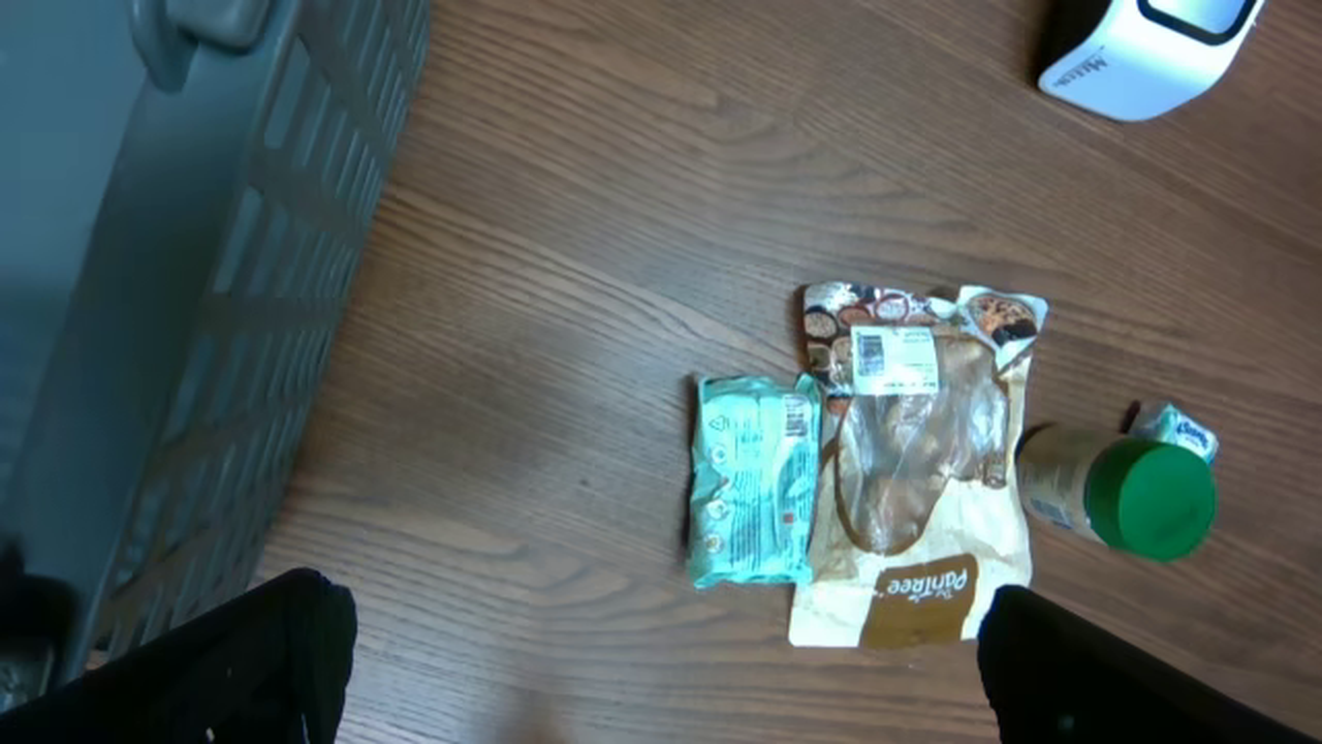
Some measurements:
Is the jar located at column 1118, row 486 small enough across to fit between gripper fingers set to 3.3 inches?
Yes.
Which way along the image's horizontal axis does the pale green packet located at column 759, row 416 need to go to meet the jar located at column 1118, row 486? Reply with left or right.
Right.
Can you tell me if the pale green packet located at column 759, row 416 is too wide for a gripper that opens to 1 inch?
Yes.
